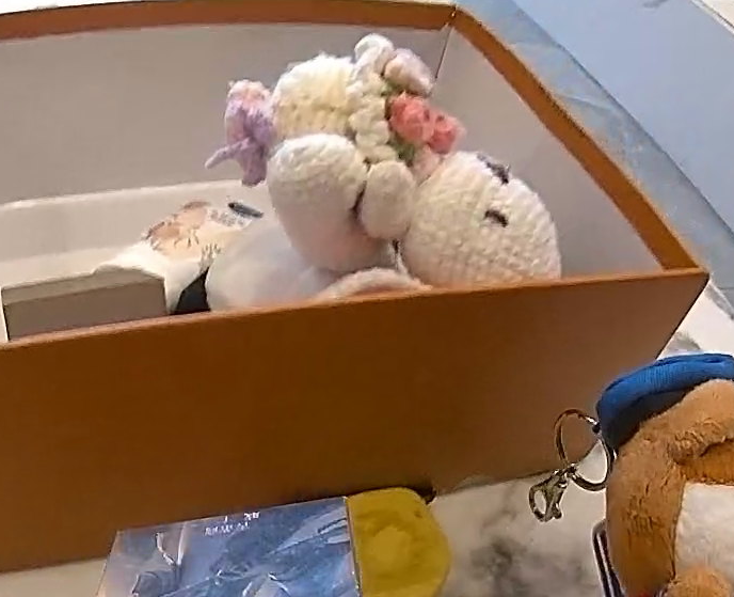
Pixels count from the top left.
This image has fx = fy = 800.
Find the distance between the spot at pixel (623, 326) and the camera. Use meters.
about 0.275 m
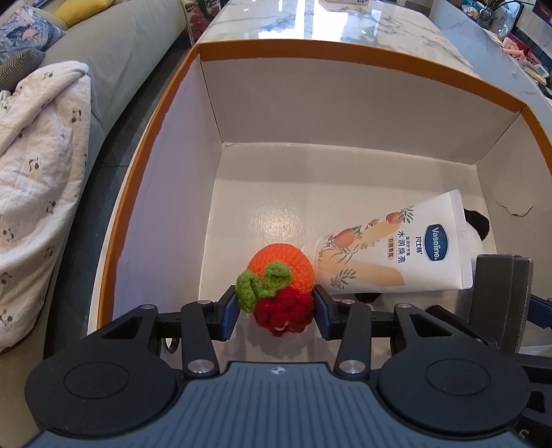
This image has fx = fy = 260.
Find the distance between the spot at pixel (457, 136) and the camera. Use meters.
about 0.210 m
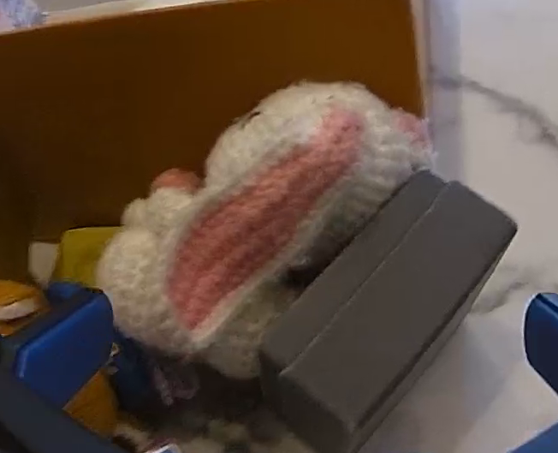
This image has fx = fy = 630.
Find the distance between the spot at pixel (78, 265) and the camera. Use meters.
about 0.244 m
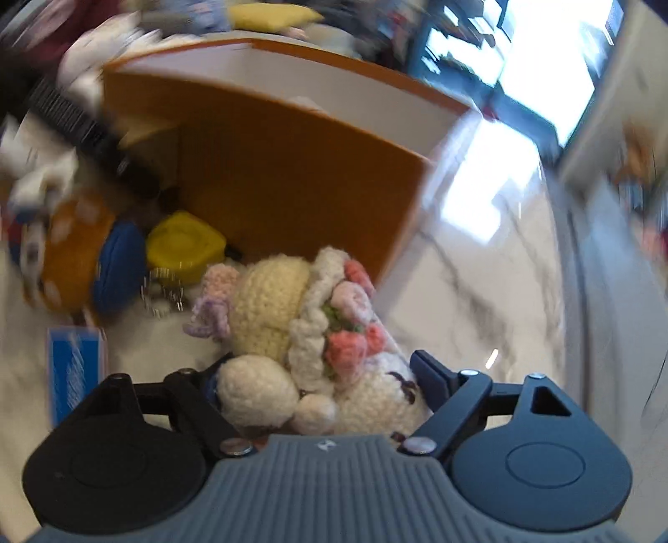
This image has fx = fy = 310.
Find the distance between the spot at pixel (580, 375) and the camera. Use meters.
about 0.719 m
